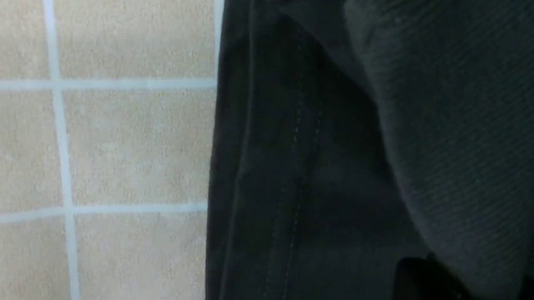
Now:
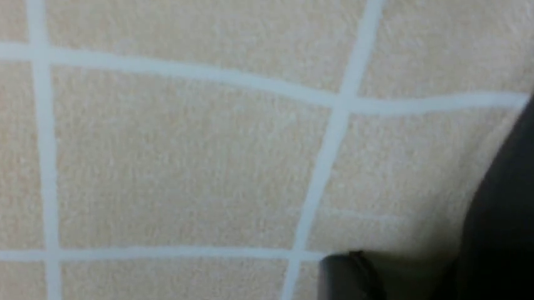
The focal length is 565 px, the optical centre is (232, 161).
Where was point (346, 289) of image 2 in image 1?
on the gripper
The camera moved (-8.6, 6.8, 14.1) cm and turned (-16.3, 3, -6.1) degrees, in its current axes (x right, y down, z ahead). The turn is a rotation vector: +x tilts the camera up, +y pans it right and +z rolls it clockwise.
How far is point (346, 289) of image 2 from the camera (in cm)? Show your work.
Same point in image 1: it moves with the camera, so can't triangulate
Depth ≈ 10.1 cm
